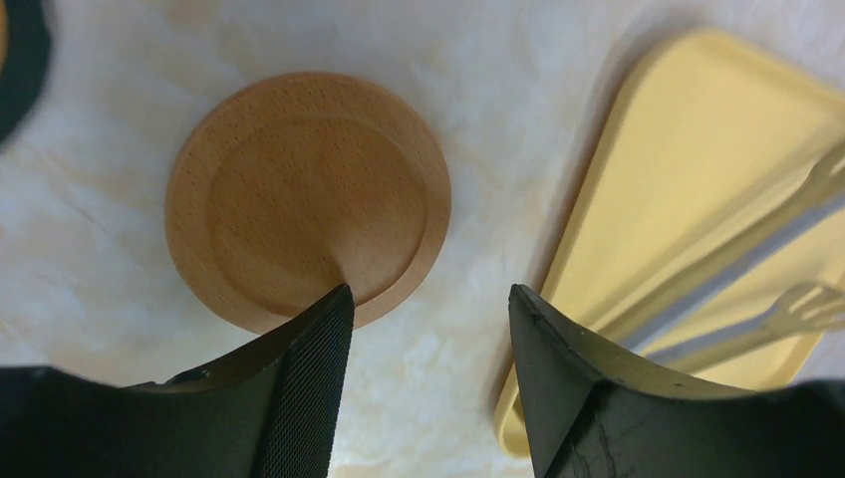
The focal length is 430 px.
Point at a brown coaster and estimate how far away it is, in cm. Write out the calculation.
Position in the image: (309, 204)
Edge pixels: (165, 211), (449, 191)
Span in the image = √((449 - 165)² + (211 - 191)²) = 285 px
Physical span ≈ 8.7 cm
Depth = focal length · physical span / span in the image = 430 · 8.7 / 285 = 13.1 cm
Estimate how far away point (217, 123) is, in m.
0.114
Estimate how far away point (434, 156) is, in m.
0.144
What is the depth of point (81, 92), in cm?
10.4
